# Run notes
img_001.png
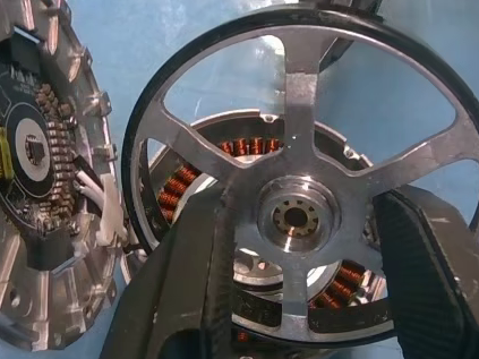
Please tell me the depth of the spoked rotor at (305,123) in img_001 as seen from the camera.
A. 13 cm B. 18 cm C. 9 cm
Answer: C
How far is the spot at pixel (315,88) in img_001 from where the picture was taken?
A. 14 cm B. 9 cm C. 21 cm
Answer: B
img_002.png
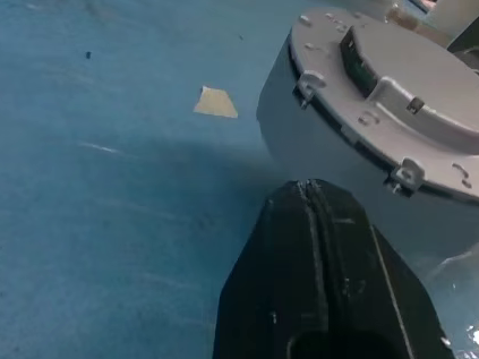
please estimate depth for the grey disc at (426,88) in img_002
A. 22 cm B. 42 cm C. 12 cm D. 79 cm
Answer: C
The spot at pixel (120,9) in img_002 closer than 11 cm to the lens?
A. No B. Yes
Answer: A
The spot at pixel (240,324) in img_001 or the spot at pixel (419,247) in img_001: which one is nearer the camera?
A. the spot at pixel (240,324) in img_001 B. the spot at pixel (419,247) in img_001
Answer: B
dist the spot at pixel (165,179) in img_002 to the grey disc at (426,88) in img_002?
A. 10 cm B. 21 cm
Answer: A
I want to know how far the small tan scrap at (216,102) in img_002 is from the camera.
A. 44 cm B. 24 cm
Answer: B
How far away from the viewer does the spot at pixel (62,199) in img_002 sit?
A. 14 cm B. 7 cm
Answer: A
